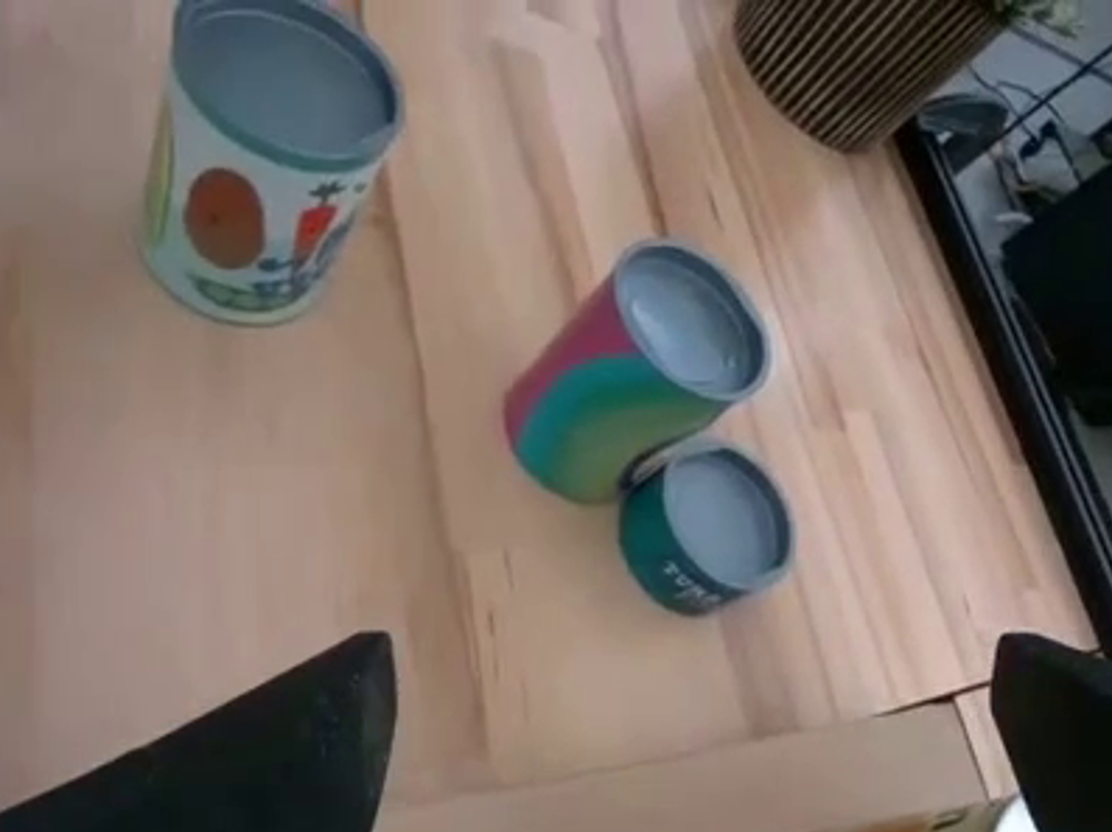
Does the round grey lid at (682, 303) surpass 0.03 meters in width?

Yep

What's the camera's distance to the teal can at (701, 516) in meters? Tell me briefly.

Roughly 0.353 meters.

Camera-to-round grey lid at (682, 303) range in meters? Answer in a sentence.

It's about 0.322 meters away.

